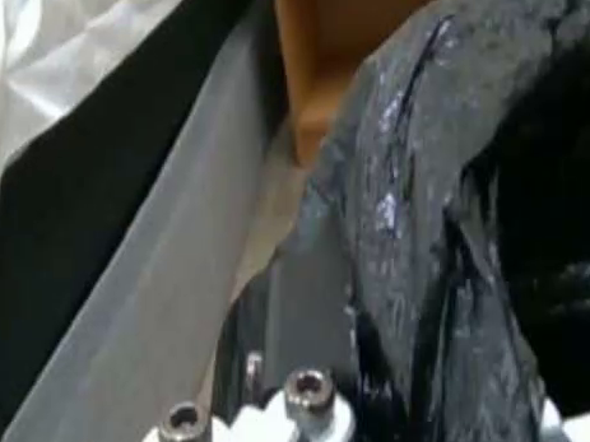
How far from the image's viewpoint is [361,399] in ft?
0.33

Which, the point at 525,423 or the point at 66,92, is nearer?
the point at 525,423

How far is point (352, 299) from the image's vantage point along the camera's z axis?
0.11 metres

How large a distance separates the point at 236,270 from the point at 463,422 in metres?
0.87

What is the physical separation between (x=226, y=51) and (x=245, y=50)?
0.04m

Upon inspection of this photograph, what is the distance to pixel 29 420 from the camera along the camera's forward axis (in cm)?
52.5

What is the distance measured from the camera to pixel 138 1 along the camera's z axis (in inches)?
25.35

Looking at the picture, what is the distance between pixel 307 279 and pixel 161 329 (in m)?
0.62

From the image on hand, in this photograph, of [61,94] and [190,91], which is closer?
[61,94]

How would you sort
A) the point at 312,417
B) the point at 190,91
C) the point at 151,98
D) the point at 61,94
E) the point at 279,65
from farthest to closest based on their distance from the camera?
the point at 279,65
the point at 190,91
the point at 151,98
the point at 61,94
the point at 312,417

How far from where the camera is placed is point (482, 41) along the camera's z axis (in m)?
0.13

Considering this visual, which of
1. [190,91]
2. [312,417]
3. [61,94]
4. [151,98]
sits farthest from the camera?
[190,91]

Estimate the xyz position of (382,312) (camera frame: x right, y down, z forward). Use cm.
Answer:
(1.5, 1.2, 10.4)

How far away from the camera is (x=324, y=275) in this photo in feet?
0.37

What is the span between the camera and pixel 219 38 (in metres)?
1.06

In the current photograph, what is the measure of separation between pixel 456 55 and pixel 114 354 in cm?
53.8

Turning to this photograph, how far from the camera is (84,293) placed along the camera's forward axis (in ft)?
2.06

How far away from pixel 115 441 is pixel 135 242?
6.73 inches

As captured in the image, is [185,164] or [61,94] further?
[185,164]

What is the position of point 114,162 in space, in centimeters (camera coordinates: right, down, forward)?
(-19.7, -4.8, 69.0)

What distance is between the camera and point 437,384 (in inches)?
3.88

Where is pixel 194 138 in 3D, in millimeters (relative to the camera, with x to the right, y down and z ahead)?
(-139, -86, 876)

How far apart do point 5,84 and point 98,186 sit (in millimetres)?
216
